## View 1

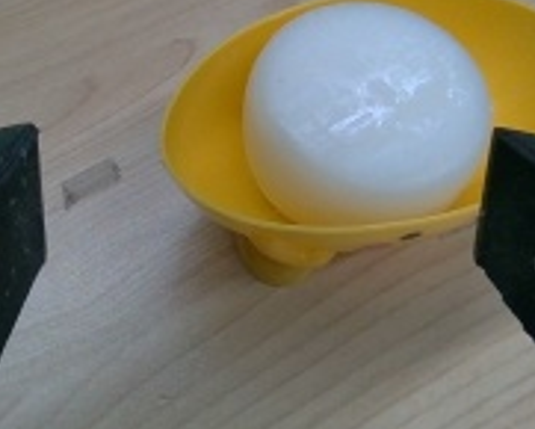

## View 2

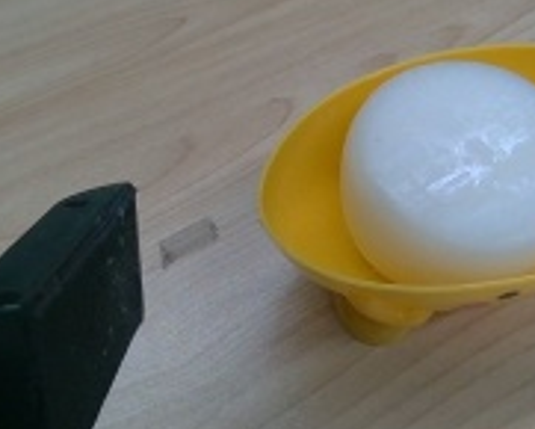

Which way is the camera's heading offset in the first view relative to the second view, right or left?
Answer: Right.
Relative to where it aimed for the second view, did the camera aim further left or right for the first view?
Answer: Right.
